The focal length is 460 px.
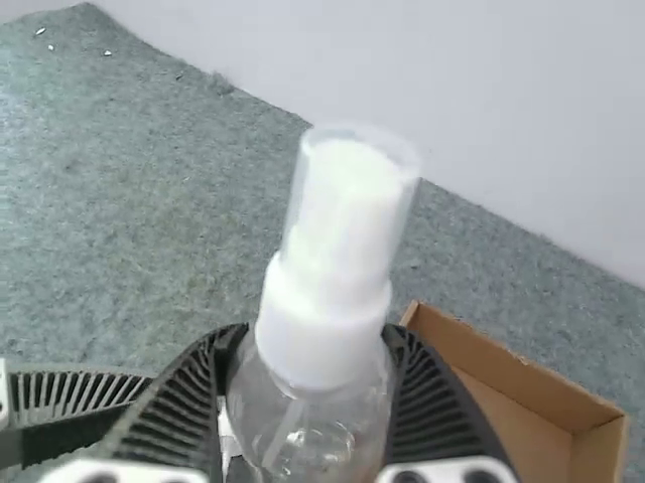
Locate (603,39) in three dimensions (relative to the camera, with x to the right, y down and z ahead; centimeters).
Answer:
(24.6, -17.3, 39.6)

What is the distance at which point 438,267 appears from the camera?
496mm

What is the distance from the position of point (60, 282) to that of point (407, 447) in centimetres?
37.3

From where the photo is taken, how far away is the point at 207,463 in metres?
0.083

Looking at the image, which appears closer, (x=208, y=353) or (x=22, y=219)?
(x=208, y=353)

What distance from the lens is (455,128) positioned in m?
0.512

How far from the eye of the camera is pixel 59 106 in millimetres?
509

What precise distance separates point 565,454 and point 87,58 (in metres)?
0.647

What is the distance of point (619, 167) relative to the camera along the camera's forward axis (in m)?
0.450

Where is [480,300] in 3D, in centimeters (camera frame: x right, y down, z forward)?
(16.6, 6.3, 47.3)

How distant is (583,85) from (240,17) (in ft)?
1.269

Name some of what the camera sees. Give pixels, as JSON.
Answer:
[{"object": "clear bottle", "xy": [303, 438]}]

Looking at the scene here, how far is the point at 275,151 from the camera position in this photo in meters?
0.517

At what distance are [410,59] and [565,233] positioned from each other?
0.260 m

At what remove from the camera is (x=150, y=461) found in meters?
0.080

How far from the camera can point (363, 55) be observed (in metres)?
0.513

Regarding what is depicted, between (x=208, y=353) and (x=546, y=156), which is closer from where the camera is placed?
(x=208, y=353)

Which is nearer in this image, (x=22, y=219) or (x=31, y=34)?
(x=22, y=219)
